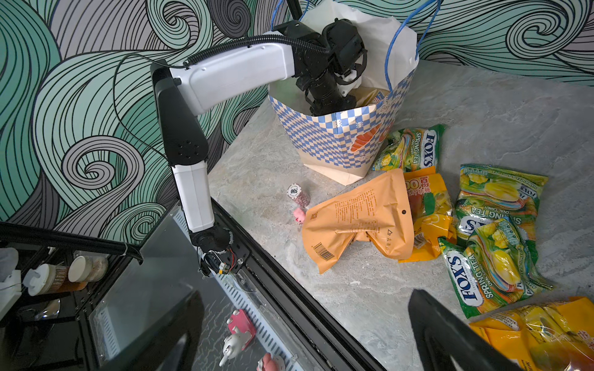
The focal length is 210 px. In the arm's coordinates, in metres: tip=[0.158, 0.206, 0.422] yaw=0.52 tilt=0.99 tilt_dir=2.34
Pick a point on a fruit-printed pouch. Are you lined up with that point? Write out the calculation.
Fruit-printed pouch: at (496, 277)
Spot straight below the gripper: (370, 297)
Offset right in the picture ≈ 0.216 m
Offset up in the picture ≈ 0.029 m
Picture right, in the arm's axes = (cos(yaw), sin(yaw)) = (cos(0.52), sin(0.52)) = (0.868, 0.497)
Picture up, in the arm's axes = (-sin(yaw), cos(yaw)) = (-0.497, 0.868)
Move = offset right × picture right + offset up × picture up = 0.216 × (0.868, 0.497) + 0.029 × (-0.497, 0.868) = (0.173, 0.133) m
Goal = tip + move = (0.158, 0.206) + (0.173, 0.133) = (0.331, 0.339) m
Length of the move = √(0.173² + 0.133²) = 0.218 m
Lined up (within 0.02 m)? 0.218 ≥ 0.02, so no
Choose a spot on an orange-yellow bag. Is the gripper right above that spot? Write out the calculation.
Orange-yellow bag: at (432, 209)
Spot straight below the gripper: (370, 297)
Offset right in the picture ≈ 0.141 m
Offset up in the picture ≈ 0.144 m
Picture right, in the arm's axes = (cos(yaw), sin(yaw)) = (cos(0.52), sin(0.52)) = (0.868, 0.497)
Picture up, in the arm's axes = (-sin(yaw), cos(yaw)) = (-0.497, 0.868)
Move = offset right × picture right + offset up × picture up = 0.141 × (0.868, 0.497) + 0.144 × (-0.497, 0.868) = (0.051, 0.195) m
Goal = tip + move = (0.158, 0.206) + (0.051, 0.195) = (0.209, 0.401) m
Length of the move = √(0.051² + 0.195²) = 0.202 m
Lined up (within 0.02 m)? 0.202 ≥ 0.02, so no
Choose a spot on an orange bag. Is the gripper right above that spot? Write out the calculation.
Orange bag: at (372, 210)
Spot straight below the gripper: (370, 297)
Offset right in the picture ≈ 0.032 m
Offset up in the picture ≈ 0.150 m
Picture right, in the arm's axes = (cos(yaw), sin(yaw)) = (cos(0.52), sin(0.52)) = (0.868, 0.497)
Picture up, in the arm's axes = (-sin(yaw), cos(yaw)) = (-0.497, 0.868)
Move = offset right × picture right + offset up × picture up = 0.032 × (0.868, 0.497) + 0.150 × (-0.497, 0.868) = (-0.047, 0.146) m
Goal = tip + move = (0.158, 0.206) + (-0.047, 0.146) = (0.111, 0.352) m
Length of the move = √((-0.047)² + 0.146²) = 0.153 m
Lined up (within 0.02 m)? 0.153 ≥ 0.02, so no
